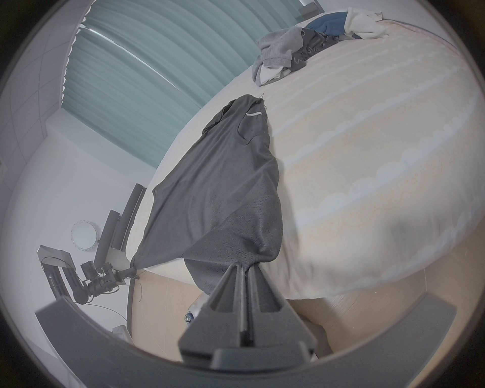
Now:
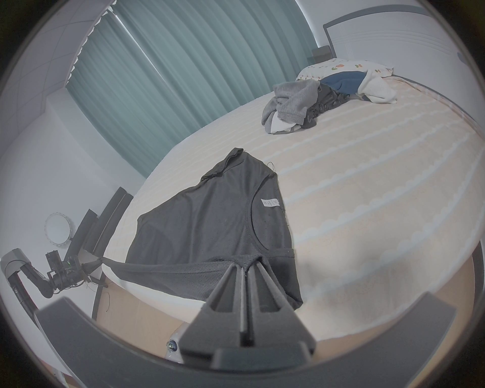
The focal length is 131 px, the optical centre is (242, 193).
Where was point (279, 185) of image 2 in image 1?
[269, 120]
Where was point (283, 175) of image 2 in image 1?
[273, 112]
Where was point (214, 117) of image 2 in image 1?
[213, 94]
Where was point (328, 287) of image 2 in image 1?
[335, 203]
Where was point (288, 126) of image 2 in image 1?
[276, 71]
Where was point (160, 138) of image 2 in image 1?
[164, 128]
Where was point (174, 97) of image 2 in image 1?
[169, 85]
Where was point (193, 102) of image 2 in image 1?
[188, 85]
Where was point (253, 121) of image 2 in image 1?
[246, 82]
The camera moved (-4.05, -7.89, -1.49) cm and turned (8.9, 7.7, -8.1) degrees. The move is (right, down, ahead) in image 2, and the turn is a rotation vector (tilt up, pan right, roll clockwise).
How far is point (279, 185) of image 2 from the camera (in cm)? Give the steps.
Same point in image 1: (269, 120)
Lens distortion: too large to triangulate
Depth ≈ 26.8 cm
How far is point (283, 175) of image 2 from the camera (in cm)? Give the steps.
Same point in image 1: (273, 112)
Lens distortion: too large to triangulate
Depth ≈ 27.9 cm
